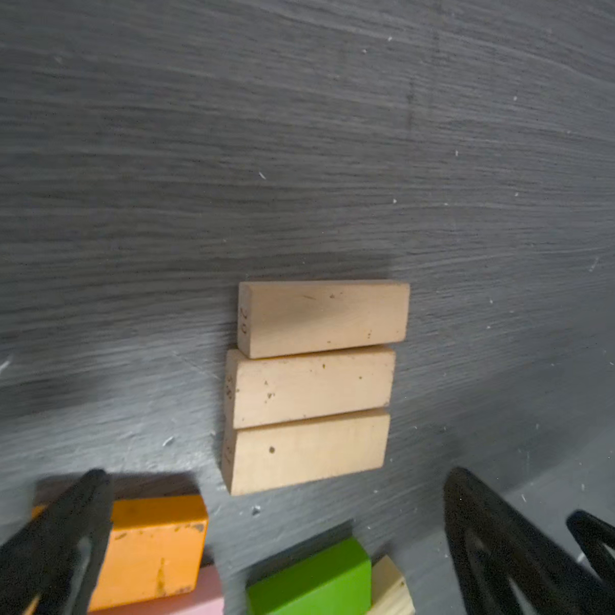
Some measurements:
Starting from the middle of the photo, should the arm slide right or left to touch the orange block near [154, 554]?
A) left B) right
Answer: A
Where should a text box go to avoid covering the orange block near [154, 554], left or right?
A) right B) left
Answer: A
